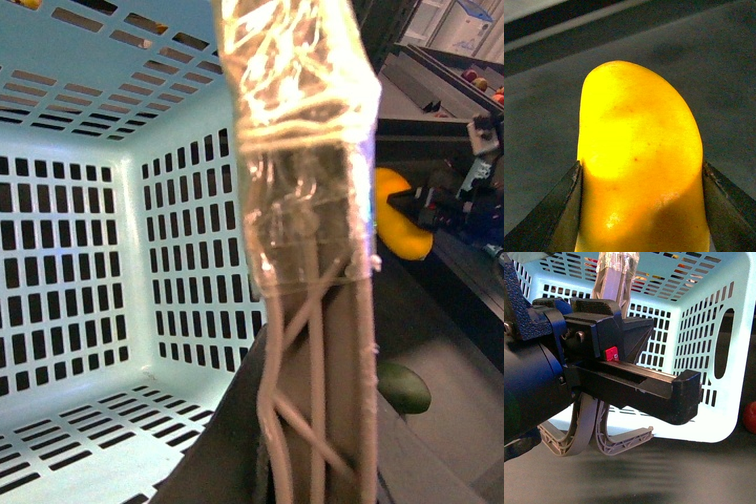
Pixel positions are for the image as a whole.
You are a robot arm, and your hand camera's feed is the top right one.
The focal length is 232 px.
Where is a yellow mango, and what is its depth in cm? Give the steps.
Position in the image: (640, 147)
Opposite edges: (577, 156), (702, 156)
Size in the image = 702 - 577 = 125 px
Physical size: about 5.1 cm
Distance from the camera = focal length * physical size / size in the image = 232 * 5.1 / 125 = 9.5 cm
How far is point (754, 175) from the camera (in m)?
0.321
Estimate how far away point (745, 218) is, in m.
0.066
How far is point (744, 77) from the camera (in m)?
0.392
